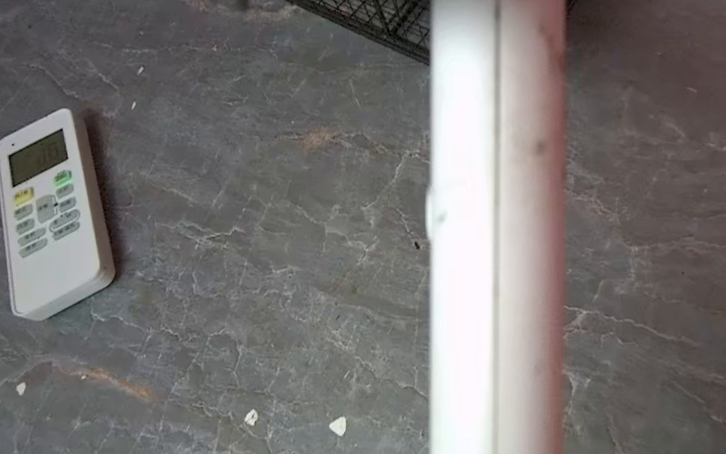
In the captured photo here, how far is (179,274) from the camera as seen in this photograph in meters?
0.34

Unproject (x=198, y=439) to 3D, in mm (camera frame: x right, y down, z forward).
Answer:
(-82, 105, 292)

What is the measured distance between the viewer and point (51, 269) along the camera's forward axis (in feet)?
1.15

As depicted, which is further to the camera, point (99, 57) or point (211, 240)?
point (99, 57)

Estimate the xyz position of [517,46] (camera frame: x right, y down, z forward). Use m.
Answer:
(0.017, -0.019, 0.055)

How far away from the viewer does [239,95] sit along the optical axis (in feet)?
1.26

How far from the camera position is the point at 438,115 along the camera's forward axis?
2.40 inches

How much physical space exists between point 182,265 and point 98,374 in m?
0.07

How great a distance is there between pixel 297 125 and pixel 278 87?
0.04 metres

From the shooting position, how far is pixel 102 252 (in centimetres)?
34.8

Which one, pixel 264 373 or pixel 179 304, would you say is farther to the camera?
pixel 179 304

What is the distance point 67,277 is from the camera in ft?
1.12

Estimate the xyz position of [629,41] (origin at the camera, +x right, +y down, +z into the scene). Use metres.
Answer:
(0.169, -0.111, 0.300)

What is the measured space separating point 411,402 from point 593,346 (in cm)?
9.7

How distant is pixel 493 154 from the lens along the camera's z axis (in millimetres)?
56

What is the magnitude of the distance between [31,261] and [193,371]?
0.12m

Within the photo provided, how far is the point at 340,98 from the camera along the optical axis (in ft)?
1.16

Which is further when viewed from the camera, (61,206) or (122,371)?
(61,206)

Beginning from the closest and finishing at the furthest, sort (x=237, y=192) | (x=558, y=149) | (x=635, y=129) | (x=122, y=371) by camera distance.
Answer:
(x=558, y=149)
(x=635, y=129)
(x=122, y=371)
(x=237, y=192)

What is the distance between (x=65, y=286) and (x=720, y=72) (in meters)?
0.40

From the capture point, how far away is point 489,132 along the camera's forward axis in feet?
0.18

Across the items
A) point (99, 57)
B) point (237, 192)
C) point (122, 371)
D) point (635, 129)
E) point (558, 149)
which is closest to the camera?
point (558, 149)
